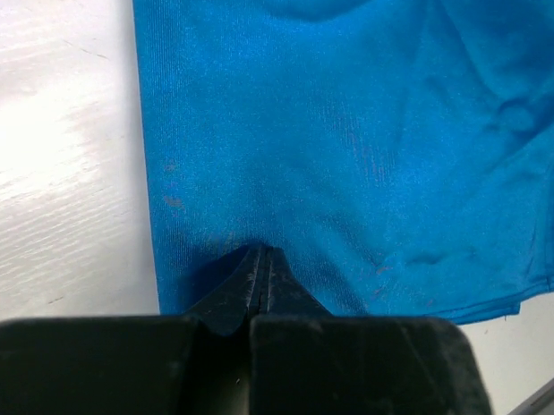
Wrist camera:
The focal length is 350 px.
Of the spot at column 54, row 93 and the spot at column 278, row 181, the shallower in depth is the spot at column 54, row 93.
The vector from the spot at column 110, row 138 to the spot at column 362, row 334 has a length of 119 mm.
Looking through the camera, the spot at column 396, row 126 is about 168 mm away.
